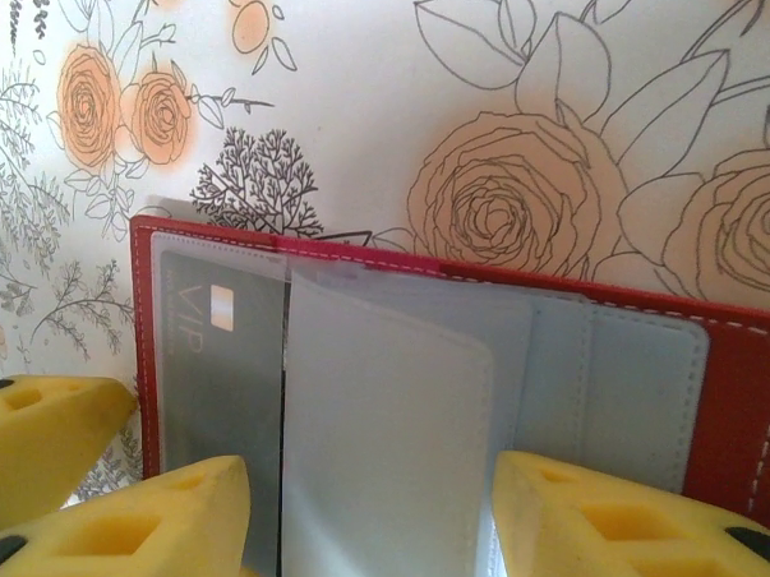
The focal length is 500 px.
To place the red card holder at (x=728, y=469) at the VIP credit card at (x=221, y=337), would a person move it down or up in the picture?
up
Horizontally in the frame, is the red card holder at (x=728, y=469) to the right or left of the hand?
right
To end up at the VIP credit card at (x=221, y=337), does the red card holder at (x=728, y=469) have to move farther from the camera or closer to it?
farther
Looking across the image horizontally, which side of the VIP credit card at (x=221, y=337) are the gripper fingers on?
right
